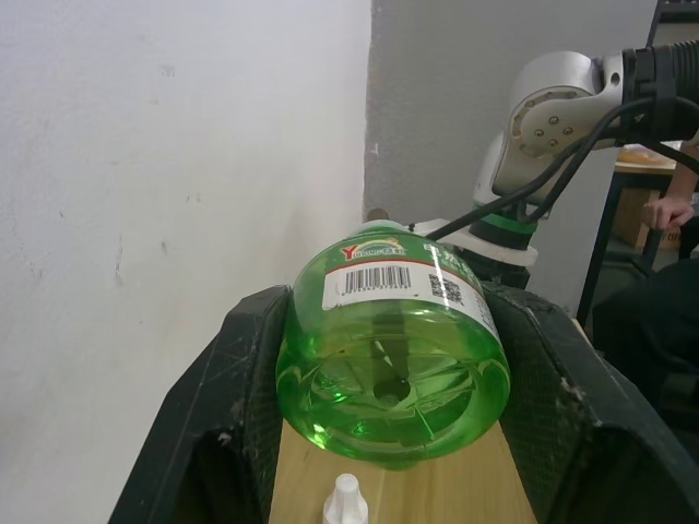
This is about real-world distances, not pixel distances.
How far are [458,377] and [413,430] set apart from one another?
0.054ft

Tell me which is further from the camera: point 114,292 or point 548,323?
point 114,292

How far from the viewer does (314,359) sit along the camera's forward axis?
0.240 feet

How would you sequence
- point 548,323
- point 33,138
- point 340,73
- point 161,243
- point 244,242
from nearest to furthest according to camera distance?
point 548,323, point 33,138, point 161,243, point 244,242, point 340,73

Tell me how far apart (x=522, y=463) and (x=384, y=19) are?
57.9 cm

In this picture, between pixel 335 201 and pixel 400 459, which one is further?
pixel 335 201

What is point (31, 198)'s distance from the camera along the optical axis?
0.149 m

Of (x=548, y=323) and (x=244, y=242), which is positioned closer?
(x=548, y=323)

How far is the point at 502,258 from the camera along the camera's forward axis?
0.289 meters

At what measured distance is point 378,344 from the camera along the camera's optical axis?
0.235 feet

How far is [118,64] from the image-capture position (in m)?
0.181

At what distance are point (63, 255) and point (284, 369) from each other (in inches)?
5.18

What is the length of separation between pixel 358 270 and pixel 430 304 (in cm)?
1.5

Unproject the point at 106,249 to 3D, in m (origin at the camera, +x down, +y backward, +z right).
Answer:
(-0.005, -0.182, -0.103)

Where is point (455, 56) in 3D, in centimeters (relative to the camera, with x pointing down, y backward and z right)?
(-25.8, -53.8, 13.8)

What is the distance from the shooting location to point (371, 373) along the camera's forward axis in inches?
3.01

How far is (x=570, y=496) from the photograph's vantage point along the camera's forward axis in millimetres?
62

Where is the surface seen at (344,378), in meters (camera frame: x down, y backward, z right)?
(0.021, -0.077, 0.000)

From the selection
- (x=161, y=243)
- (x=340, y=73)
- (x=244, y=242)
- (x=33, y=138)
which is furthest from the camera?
(x=340, y=73)

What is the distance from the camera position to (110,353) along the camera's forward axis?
0.189 metres

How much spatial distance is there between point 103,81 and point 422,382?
17.7cm

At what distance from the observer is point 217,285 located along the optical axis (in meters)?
0.274

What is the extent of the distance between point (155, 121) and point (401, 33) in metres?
0.433
